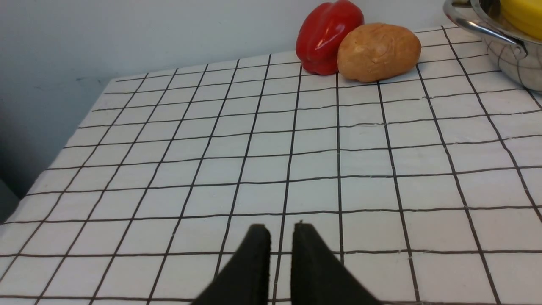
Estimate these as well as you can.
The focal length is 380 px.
The point at x=162, y=145 sits 43 cm from the camera.
From the lens, the point at x=33, y=24 is about 56 cm away.
As for the point at x=434, y=284 and the point at x=508, y=60, the farther away is the point at x=508, y=60.
